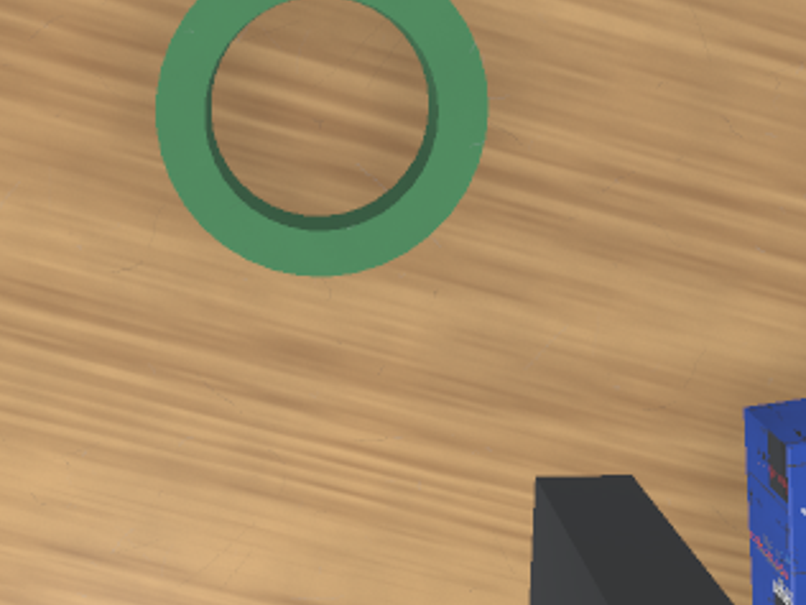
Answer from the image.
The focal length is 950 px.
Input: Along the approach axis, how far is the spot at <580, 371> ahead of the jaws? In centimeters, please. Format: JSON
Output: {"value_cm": 26.2}
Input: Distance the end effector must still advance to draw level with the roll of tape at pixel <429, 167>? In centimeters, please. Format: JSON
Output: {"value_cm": 23.7}
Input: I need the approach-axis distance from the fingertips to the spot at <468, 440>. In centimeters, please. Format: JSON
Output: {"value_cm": 26.4}
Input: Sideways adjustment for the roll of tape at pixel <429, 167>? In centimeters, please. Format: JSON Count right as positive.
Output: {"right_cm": 5.6}
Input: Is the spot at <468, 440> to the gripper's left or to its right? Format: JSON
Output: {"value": "right"}
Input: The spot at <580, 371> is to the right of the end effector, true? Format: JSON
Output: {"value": true}
